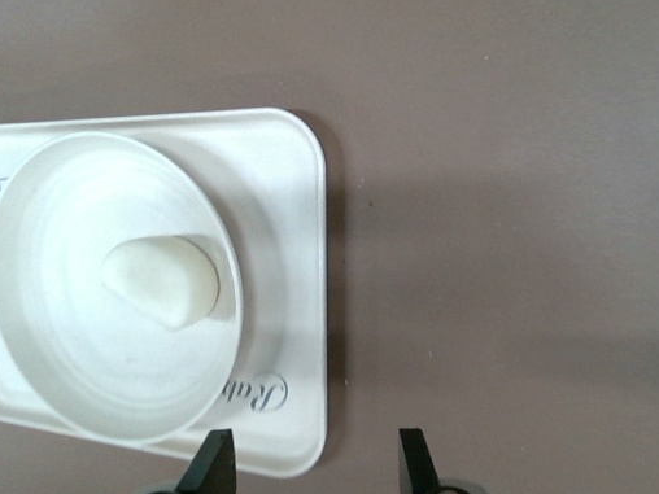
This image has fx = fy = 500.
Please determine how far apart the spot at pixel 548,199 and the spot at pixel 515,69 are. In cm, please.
6.6 centimeters
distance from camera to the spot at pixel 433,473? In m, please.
0.125 meters
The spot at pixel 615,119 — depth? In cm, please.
23.4 centimeters
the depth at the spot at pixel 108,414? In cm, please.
35.6 centimeters
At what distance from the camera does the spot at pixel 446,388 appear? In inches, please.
10.8 inches
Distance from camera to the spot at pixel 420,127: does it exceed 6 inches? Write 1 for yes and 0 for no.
1
